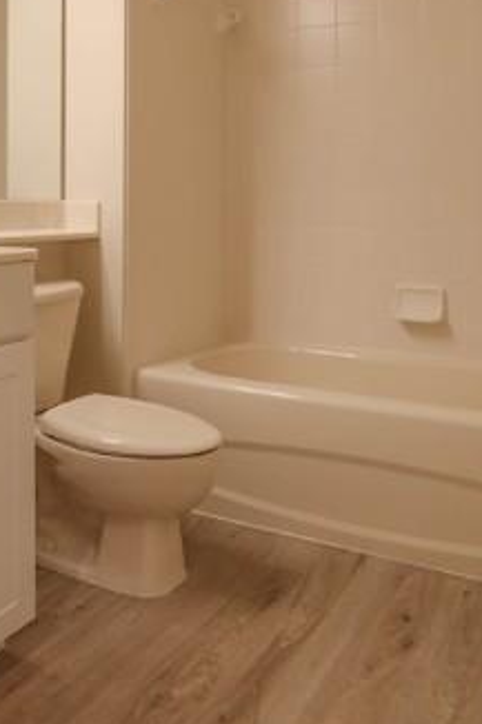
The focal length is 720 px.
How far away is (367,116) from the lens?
257 cm

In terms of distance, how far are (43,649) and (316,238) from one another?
1678 mm

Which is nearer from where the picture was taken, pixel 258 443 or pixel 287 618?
pixel 287 618

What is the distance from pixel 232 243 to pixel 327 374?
23.6 inches

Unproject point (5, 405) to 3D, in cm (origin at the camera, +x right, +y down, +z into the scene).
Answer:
(-45, 8, 137)

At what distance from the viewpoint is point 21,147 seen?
2.06 m

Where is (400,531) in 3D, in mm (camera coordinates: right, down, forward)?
(397, 418, 2145)

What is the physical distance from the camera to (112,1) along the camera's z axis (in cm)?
201

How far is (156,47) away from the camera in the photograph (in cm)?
221

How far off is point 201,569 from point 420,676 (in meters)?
0.57

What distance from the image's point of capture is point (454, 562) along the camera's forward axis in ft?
6.90

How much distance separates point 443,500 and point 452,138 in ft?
3.88

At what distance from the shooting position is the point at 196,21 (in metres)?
2.44

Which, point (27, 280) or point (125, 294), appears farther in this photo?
point (125, 294)

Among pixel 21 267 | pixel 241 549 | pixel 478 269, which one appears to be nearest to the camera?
pixel 21 267

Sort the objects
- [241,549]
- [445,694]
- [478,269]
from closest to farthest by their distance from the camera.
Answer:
[445,694], [241,549], [478,269]

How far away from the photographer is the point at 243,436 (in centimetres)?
225

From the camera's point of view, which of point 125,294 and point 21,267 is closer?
point 21,267

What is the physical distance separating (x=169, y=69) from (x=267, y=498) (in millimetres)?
1384

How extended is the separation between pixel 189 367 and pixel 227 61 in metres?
1.21

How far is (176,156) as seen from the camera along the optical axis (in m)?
2.41

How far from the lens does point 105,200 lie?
7.04 ft

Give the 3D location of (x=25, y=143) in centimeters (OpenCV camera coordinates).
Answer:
(-66, -67, 207)
